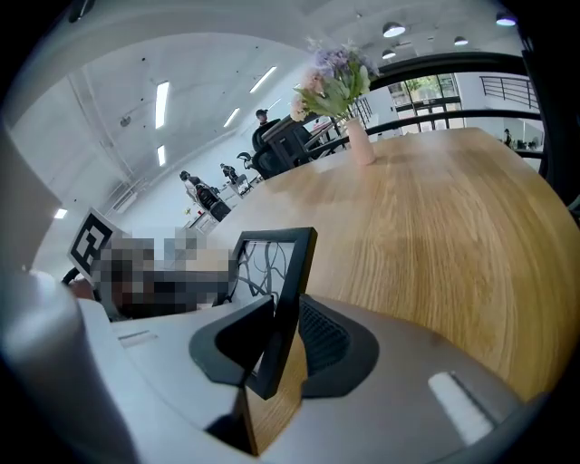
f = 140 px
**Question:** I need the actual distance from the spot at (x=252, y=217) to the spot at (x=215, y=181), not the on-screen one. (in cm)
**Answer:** Approx. 560.8 cm.

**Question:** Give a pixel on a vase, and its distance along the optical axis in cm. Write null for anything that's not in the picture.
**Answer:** (x=361, y=144), 30.3 cm

